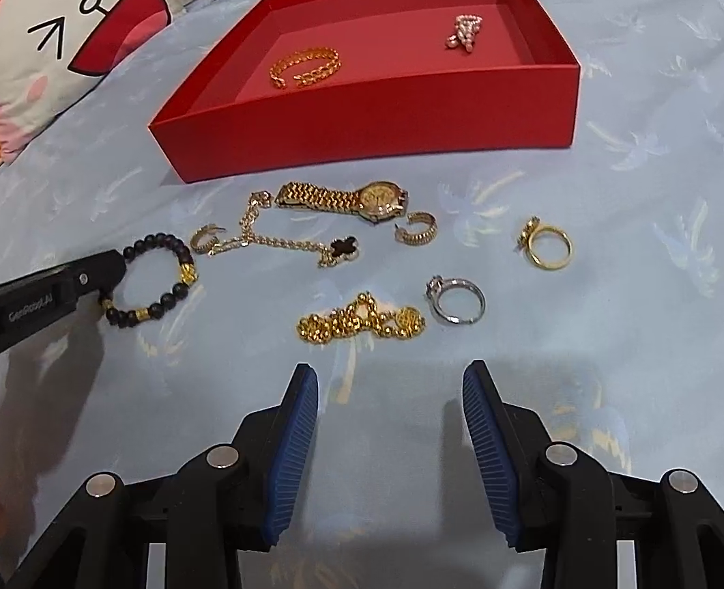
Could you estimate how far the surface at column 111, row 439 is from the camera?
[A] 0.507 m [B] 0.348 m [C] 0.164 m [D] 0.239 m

C

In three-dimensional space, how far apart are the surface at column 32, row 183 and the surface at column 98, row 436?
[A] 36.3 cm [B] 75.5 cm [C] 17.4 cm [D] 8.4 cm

A

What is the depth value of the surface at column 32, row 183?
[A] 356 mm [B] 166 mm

A

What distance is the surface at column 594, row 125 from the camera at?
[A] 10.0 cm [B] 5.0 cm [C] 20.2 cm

C

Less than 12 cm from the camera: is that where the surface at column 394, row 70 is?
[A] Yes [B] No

B

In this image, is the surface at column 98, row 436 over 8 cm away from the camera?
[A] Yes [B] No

A

